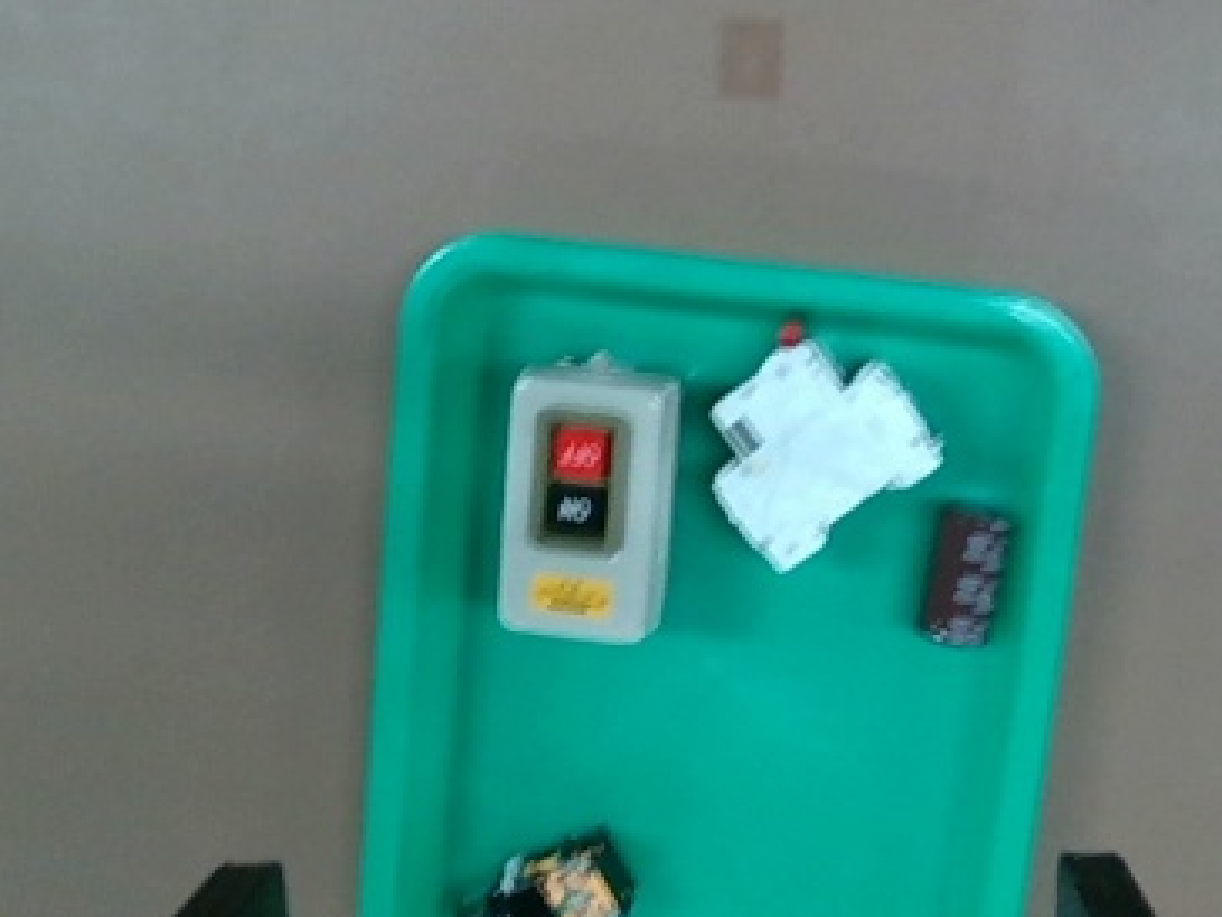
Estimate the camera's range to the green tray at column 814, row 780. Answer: approx. 21.0 in
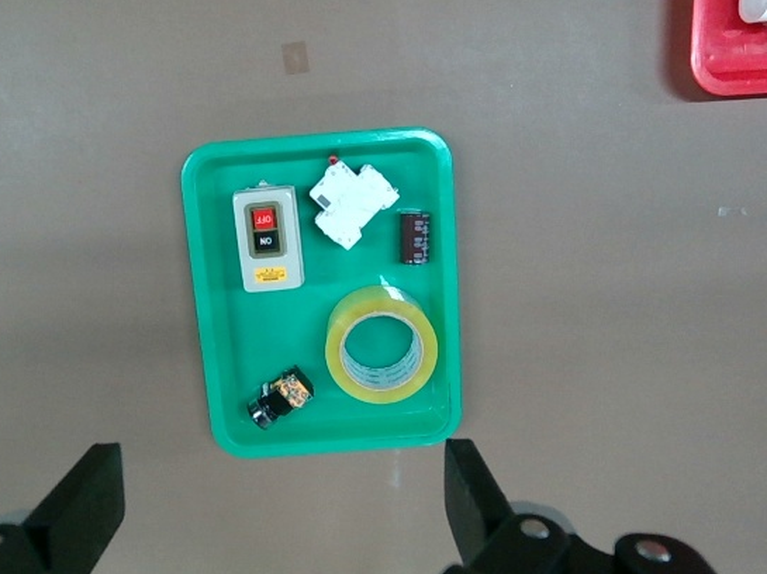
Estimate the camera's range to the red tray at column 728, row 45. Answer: approx. 20.7 in
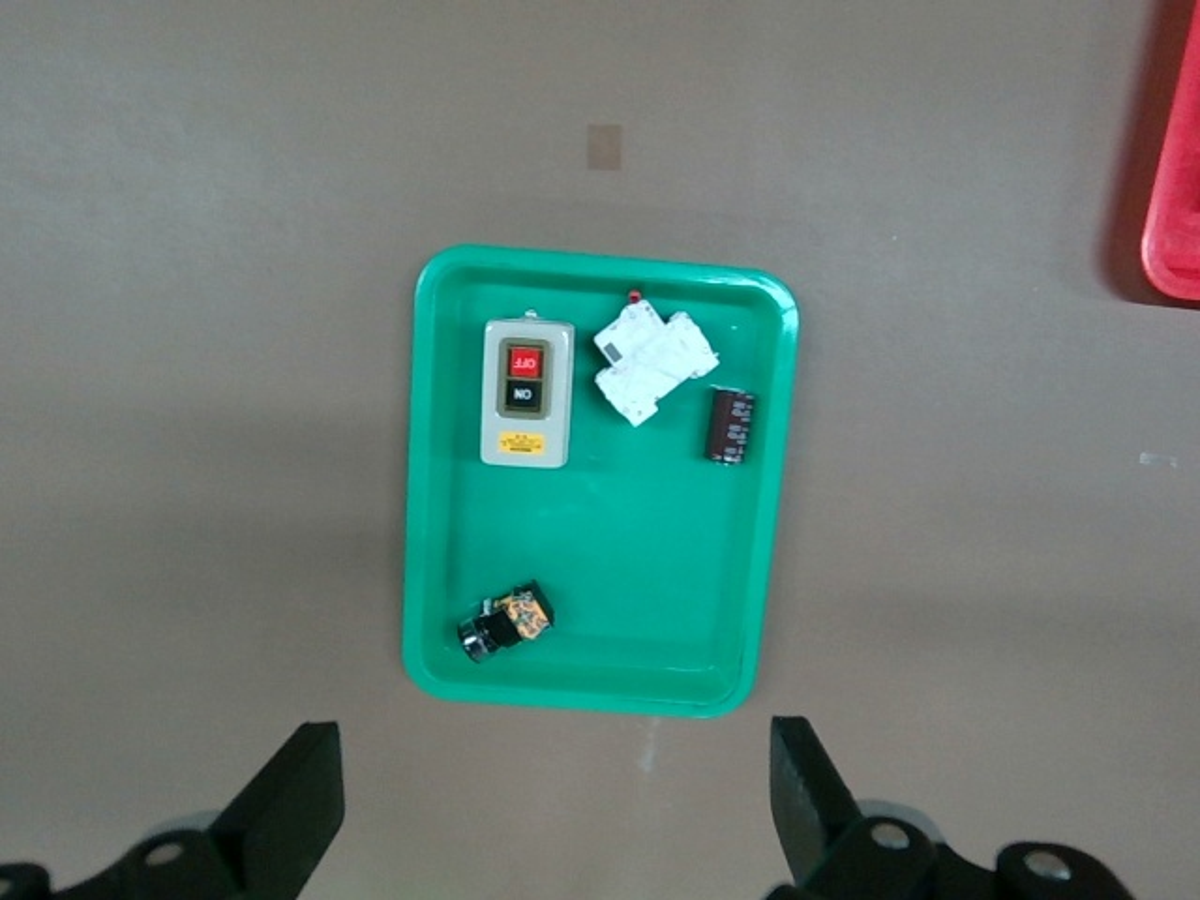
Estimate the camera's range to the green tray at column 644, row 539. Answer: approx. 21.8 in
